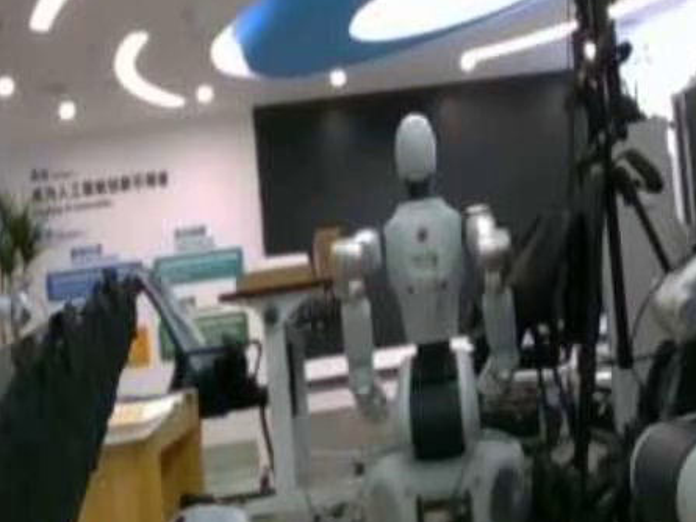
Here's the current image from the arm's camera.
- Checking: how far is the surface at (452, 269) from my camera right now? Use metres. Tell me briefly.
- The surface at (452, 269) lies at roughly 2.44 m from the camera.
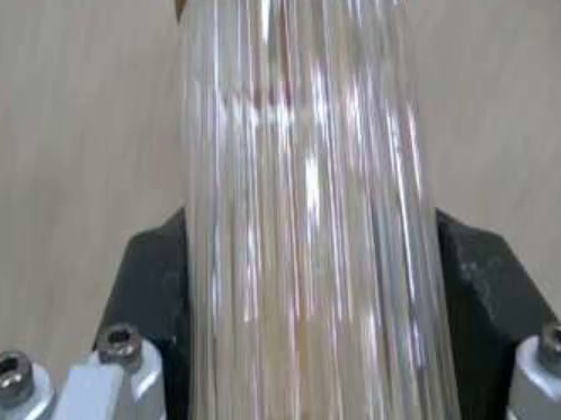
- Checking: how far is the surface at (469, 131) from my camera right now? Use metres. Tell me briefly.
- The surface at (469, 131) lies at roughly 0.40 m from the camera.
